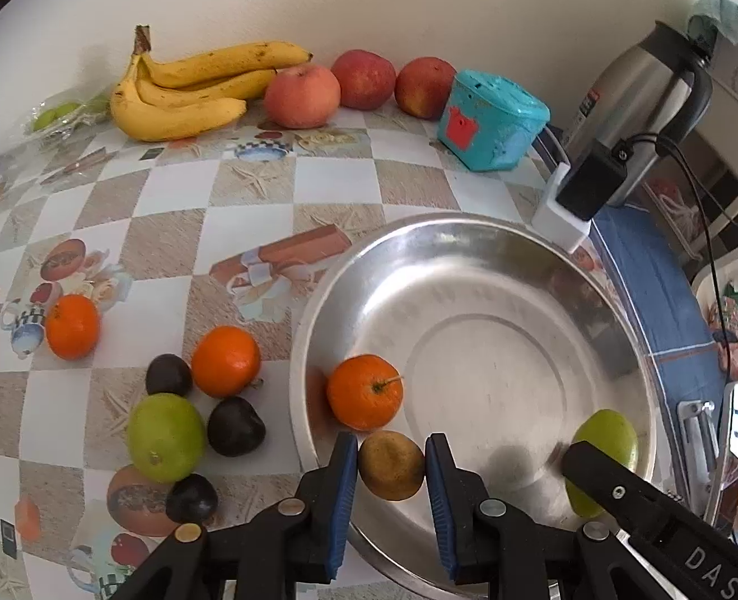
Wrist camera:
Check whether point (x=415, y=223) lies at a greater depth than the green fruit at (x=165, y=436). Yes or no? yes
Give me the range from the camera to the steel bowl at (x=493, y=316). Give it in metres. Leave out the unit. 0.222
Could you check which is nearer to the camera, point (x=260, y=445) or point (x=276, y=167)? point (x=260, y=445)
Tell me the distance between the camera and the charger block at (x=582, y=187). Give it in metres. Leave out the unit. 0.239
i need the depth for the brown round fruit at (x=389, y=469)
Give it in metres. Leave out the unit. 0.105
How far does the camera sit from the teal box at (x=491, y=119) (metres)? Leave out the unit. 0.261
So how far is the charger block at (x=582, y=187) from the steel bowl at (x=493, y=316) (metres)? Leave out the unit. 0.146
